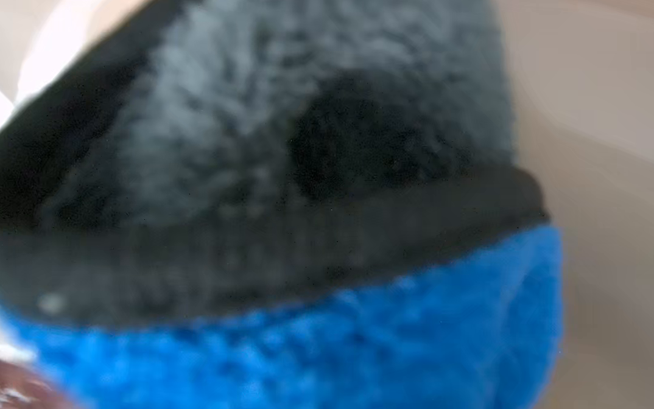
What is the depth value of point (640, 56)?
approximately 68 mm
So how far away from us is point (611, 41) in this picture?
approximately 68 mm
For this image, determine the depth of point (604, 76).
approximately 71 mm
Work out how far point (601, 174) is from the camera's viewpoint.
approximately 78 mm
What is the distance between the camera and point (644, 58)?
approximately 68 mm
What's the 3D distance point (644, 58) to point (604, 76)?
approximately 7 mm
